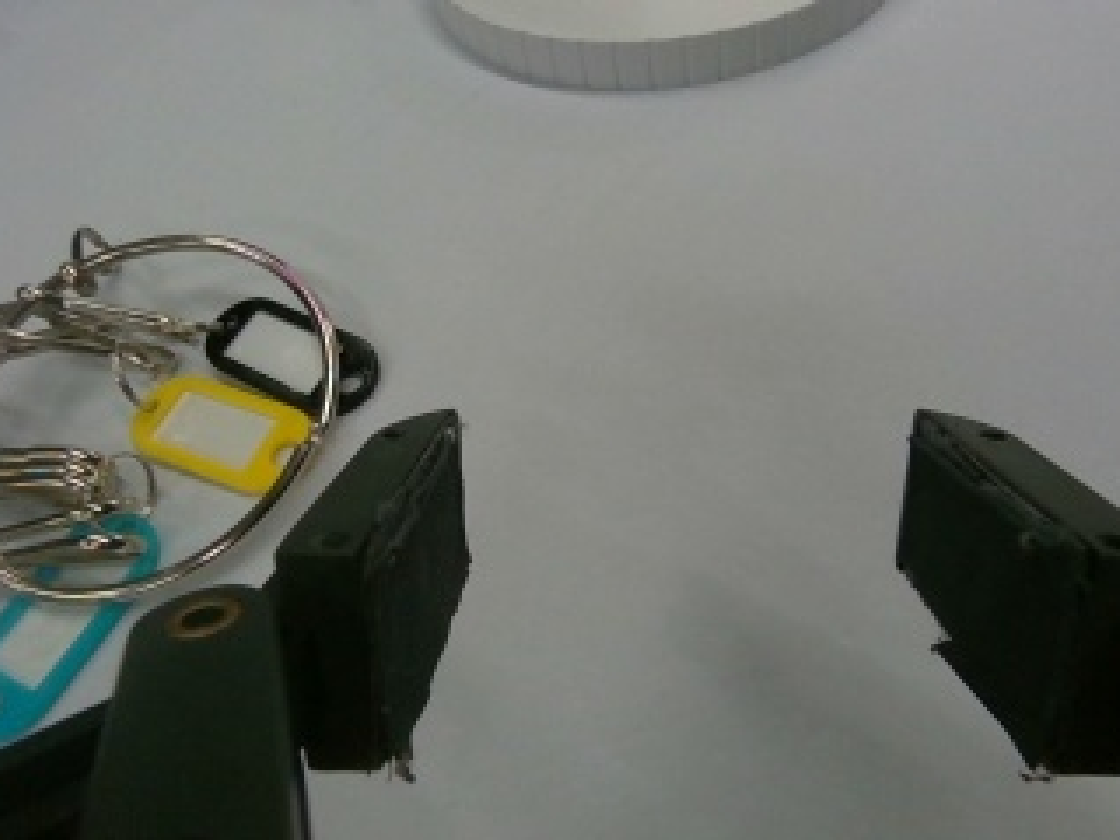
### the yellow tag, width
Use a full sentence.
In reality, the yellow tag is 2.2 cm wide.

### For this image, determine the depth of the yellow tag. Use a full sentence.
The distance from the camera to the yellow tag comes out to 17.5 cm.

